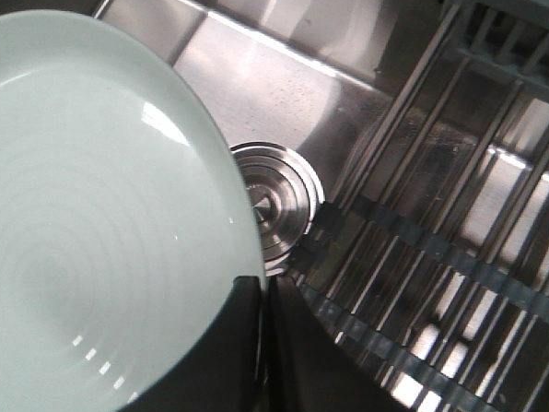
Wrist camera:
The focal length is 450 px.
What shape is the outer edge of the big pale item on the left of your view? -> Its outer edge is smoothly curved, like part of a circle or oval.
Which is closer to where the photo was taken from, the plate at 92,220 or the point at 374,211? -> plate at 92,220
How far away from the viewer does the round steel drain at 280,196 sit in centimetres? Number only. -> 45
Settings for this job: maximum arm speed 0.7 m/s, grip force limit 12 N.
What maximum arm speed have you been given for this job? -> My maximum arm speed for this job is 0.7 m/s.
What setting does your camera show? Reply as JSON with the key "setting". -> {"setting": "kitchen sink"}
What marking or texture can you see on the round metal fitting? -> It has concentric rings around its centre.
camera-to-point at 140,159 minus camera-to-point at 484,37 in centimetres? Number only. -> -12
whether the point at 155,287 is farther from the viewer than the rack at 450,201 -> no
